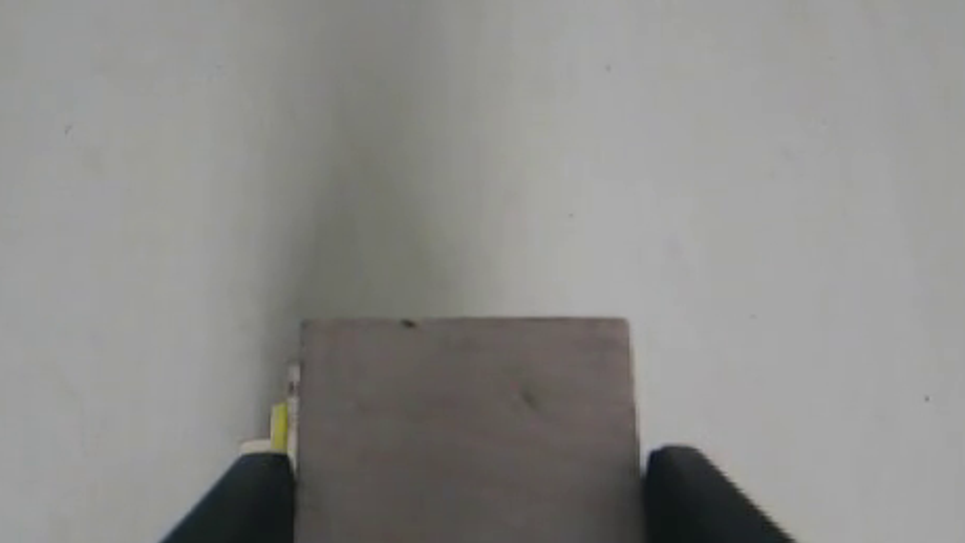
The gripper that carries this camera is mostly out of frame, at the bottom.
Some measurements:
Measured at the fingertips, my distance to the small wooden cube seen at column 470, row 458 is 1.1 centimetres.
